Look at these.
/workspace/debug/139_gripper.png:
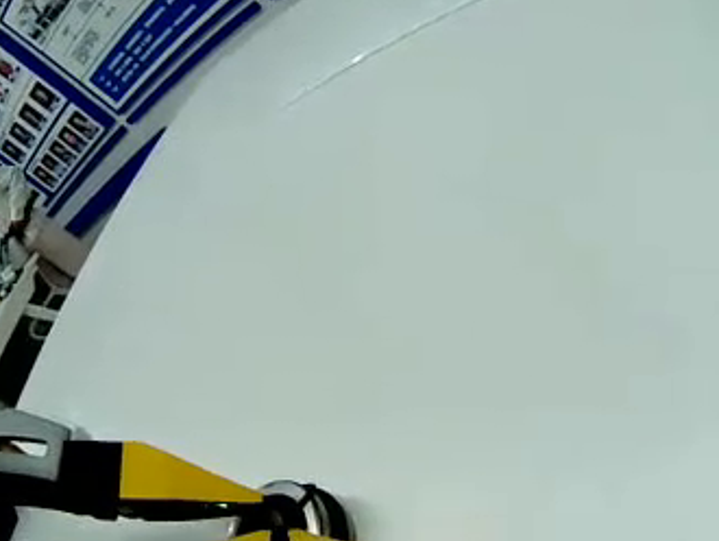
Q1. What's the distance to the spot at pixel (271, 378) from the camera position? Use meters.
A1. It's 0.20 m away.

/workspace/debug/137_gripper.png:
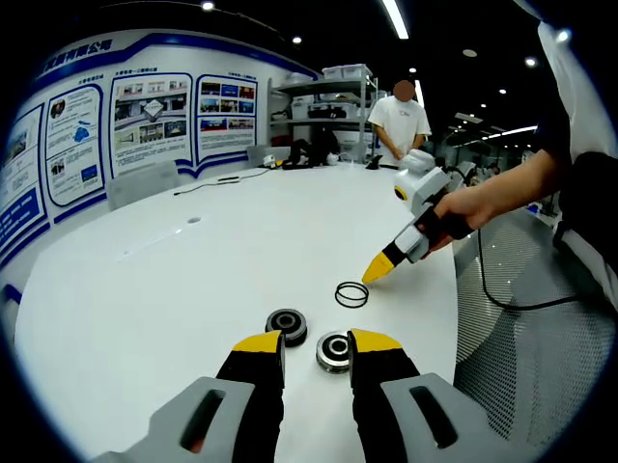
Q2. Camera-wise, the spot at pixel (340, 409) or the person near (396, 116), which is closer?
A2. The spot at pixel (340, 409) is nearer the lens.

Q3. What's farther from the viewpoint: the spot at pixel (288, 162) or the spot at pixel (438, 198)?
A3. My answer is the spot at pixel (288, 162).

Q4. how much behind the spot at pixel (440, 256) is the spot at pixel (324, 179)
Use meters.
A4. Approximately 0.59 m.

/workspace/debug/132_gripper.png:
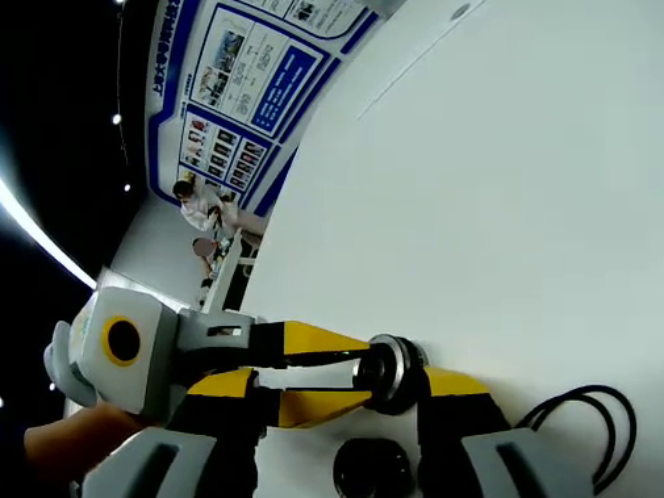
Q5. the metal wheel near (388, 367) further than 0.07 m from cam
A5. Yes.

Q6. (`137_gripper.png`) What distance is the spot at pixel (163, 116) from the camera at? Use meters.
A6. That's 1.35 m.

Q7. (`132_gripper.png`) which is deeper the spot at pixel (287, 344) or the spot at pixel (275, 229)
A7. It's the spot at pixel (275, 229).

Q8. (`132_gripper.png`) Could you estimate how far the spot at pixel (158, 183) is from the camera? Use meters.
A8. Roughly 3.63 m.

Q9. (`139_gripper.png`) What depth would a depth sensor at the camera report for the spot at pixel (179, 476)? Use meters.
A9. 0.13 m, roughly.

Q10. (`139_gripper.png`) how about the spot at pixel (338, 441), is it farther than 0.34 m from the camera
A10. No.

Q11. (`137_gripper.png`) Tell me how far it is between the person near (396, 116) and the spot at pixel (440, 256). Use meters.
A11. Looks like 1.55 m.

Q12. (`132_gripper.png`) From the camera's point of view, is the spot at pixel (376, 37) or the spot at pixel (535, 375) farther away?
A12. I think the spot at pixel (376, 37).

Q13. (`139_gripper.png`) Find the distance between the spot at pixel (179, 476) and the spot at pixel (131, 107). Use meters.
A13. They're about 2.80 m apart.

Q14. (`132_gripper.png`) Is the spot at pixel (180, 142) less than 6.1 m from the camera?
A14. Yes.

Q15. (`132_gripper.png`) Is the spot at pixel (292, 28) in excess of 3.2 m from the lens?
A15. No.

